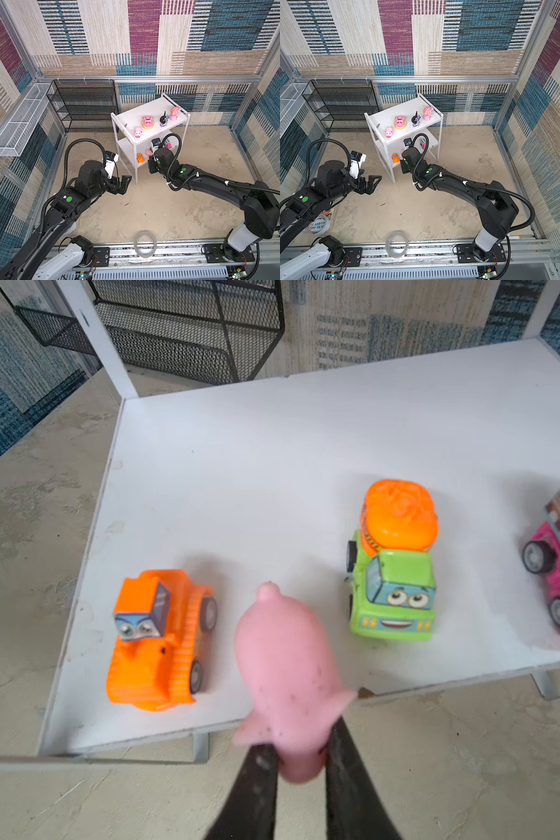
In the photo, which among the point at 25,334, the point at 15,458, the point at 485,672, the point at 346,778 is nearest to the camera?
the point at 346,778

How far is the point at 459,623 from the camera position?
0.119 meters

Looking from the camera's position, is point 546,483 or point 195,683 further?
point 546,483

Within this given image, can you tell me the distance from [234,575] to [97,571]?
0.214 feet

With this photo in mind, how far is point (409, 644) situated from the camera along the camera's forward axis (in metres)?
0.118

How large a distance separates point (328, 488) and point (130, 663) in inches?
4.42

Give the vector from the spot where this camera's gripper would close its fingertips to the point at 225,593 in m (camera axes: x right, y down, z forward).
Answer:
(-0.029, -0.036, 0.044)

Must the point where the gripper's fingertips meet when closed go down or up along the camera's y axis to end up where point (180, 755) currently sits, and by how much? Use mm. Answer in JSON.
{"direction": "down", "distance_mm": 96}

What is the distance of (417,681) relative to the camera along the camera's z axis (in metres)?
0.112

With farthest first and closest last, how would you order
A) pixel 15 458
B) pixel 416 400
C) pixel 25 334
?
pixel 25 334 → pixel 15 458 → pixel 416 400

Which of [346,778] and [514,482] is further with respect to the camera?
[514,482]

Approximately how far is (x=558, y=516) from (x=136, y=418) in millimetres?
230

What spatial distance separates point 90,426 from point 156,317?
180 mm

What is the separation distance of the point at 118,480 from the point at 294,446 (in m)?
0.100

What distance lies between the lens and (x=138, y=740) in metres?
0.117

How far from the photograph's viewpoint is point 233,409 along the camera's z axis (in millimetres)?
203

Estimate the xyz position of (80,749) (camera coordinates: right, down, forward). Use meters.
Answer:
(-0.069, 0.062, 0.117)

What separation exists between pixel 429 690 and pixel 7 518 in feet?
1.656

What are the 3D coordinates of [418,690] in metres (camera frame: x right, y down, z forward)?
(0.051, 0.044, 0.112)

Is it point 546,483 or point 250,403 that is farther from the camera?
point 250,403

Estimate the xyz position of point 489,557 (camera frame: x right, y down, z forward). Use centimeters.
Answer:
(9.1, -0.1, 13.0)

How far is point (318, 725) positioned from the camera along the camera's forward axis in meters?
0.078

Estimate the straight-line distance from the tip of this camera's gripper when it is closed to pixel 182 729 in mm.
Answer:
45

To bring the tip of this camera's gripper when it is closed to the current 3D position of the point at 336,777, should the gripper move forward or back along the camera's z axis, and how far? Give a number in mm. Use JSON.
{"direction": "back", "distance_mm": 25}

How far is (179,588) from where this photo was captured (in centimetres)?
11.8

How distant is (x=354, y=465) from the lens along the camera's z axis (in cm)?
16.6

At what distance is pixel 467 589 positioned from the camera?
12.5 centimetres
